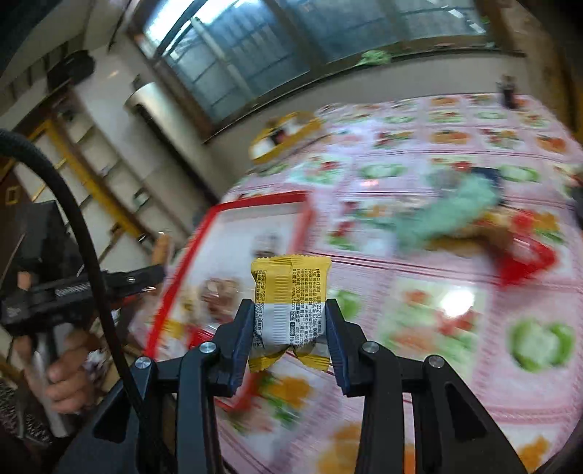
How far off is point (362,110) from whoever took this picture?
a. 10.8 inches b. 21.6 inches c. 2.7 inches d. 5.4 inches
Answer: b. 21.6 inches
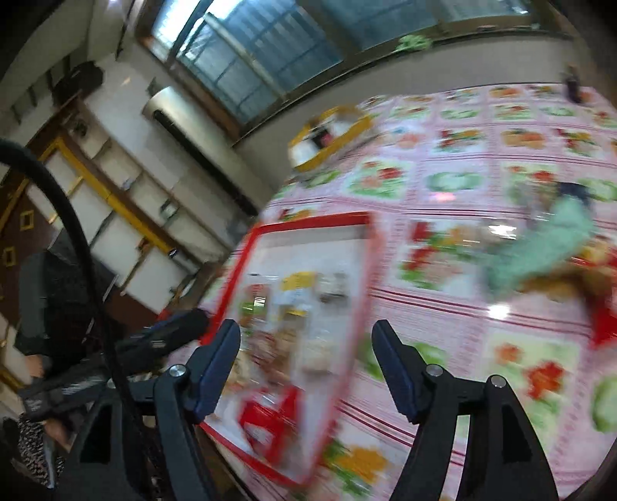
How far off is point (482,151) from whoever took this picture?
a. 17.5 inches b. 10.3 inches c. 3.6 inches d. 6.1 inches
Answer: b. 10.3 inches
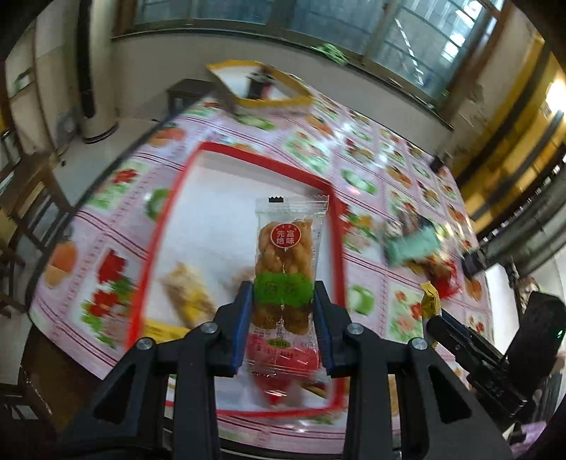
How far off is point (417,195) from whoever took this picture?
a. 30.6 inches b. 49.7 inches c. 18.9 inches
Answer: c. 18.9 inches
